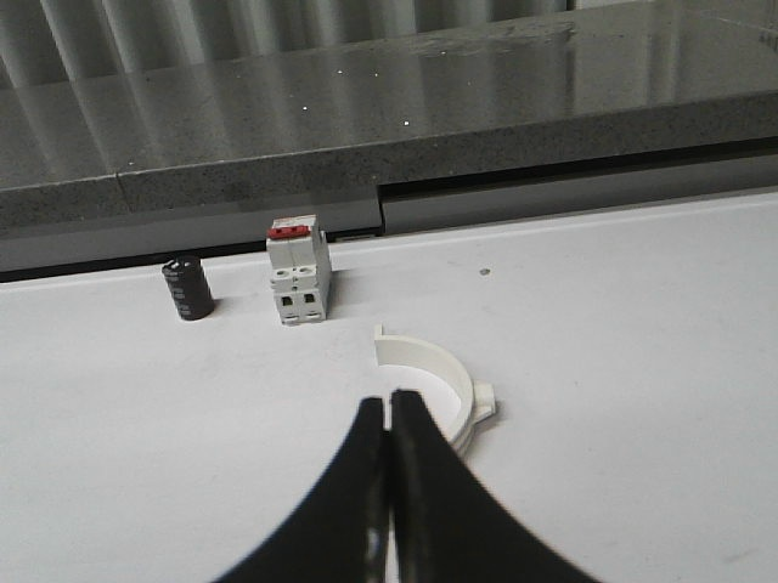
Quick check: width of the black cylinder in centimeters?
Probably around 2.8 cm.
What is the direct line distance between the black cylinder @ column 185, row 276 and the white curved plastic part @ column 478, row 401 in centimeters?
About 26.1 cm, straight-line.
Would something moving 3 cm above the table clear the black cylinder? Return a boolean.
False
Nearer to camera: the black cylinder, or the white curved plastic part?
That would be the white curved plastic part.
